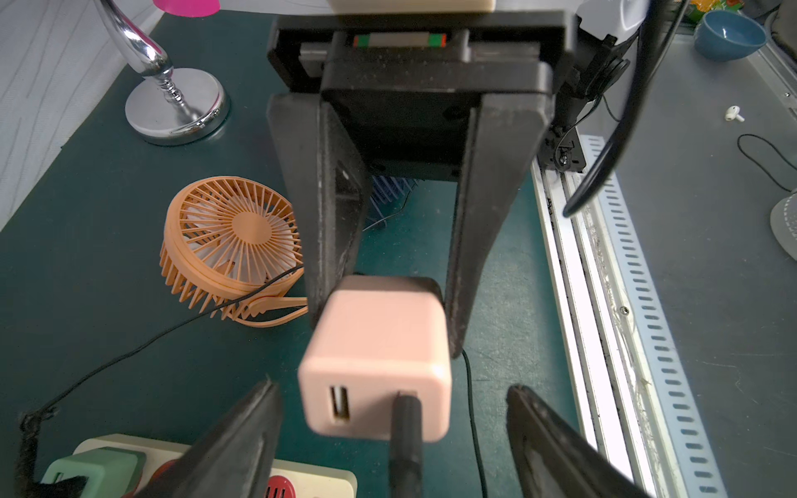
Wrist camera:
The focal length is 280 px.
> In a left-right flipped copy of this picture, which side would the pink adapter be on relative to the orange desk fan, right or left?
Left
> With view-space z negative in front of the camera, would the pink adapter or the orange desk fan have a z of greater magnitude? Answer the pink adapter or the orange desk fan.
The orange desk fan
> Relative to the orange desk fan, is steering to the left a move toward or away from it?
Toward
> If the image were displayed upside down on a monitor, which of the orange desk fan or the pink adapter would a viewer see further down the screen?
The orange desk fan
